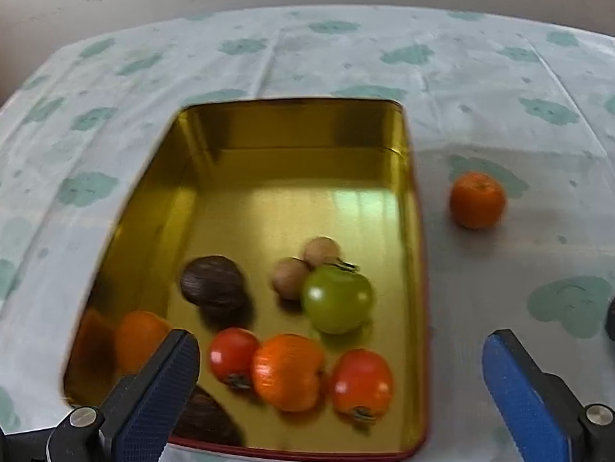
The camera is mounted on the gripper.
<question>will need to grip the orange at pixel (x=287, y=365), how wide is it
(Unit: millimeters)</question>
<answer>About 32 millimeters</answer>
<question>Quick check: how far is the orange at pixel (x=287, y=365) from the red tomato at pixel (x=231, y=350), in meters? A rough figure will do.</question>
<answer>About 0.03 meters</answer>
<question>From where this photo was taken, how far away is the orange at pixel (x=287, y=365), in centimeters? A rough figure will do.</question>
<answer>About 17 centimeters</answer>
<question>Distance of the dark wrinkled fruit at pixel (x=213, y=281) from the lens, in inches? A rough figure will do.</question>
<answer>About 8 inches</answer>
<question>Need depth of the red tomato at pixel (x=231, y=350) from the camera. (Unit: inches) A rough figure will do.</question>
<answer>About 7 inches</answer>
